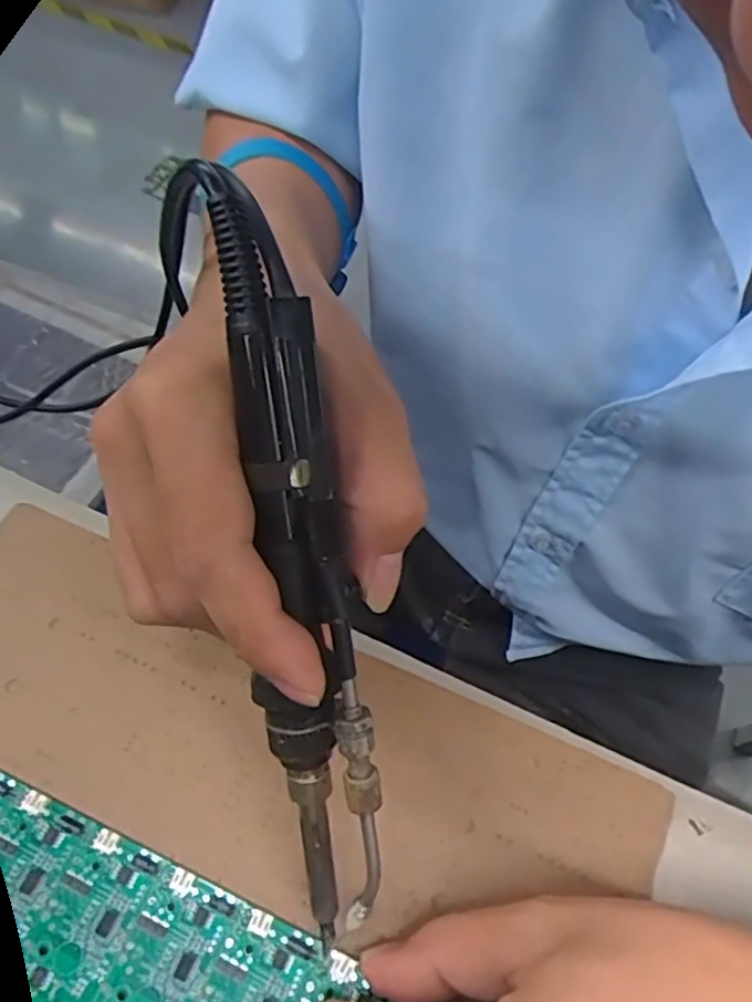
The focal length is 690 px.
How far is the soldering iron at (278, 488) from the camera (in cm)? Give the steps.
Opposite edges: (180, 164), (381, 879)
Real size across the view: about 19.7 cm
Apparent size = sqrt((381 - 180)^2 + (879 - 164)^2) = 743 px
Distance from the camera = focal length * real size / apparent size = 690 * 19.7 / 743 = 18.3 cm
